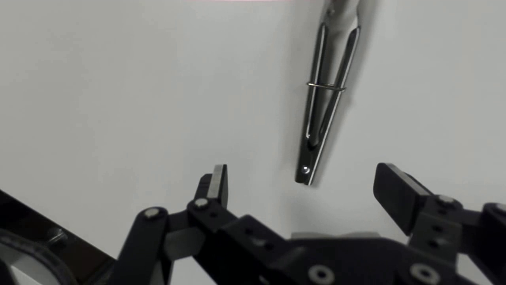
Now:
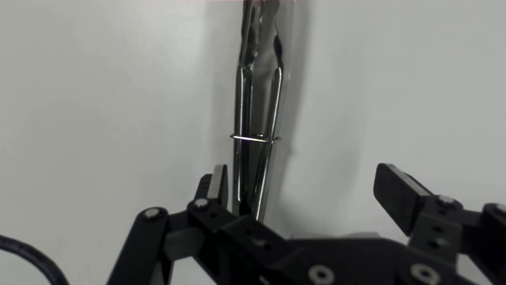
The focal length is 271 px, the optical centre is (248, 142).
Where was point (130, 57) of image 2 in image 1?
out of view
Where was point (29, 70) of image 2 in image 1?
out of view
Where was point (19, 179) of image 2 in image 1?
[98, 69]
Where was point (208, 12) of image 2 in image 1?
out of view
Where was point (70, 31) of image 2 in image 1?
out of view
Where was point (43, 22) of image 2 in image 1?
out of view
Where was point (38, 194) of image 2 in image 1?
[112, 85]
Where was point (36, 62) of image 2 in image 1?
out of view
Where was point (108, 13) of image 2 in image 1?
out of view
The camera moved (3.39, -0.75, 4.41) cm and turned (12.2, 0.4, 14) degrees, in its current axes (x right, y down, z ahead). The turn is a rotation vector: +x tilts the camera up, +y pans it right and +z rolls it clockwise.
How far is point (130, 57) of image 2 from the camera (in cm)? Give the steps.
Match in image 1: out of view, so can't triangulate
Depth ≈ 19.5 cm
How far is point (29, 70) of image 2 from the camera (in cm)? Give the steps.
Match in image 1: out of view, so can't triangulate
Depth ≈ 21.1 cm
